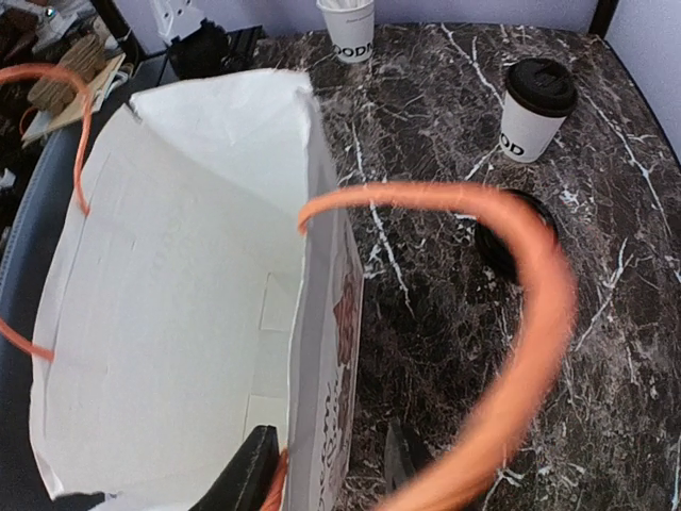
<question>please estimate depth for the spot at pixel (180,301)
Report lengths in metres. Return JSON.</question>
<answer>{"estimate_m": 0.232}</answer>
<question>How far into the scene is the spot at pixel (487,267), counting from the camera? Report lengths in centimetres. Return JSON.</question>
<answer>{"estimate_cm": 37.7}</answer>
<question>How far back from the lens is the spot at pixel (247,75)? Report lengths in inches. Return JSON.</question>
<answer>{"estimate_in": 6.1}</answer>
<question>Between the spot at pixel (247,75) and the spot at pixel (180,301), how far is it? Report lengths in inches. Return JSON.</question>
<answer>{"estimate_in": 6.0}</answer>
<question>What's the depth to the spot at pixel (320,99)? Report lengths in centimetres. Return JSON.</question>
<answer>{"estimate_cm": 51.5}</answer>
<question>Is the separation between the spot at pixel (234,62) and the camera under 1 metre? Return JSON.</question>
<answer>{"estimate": true}</answer>
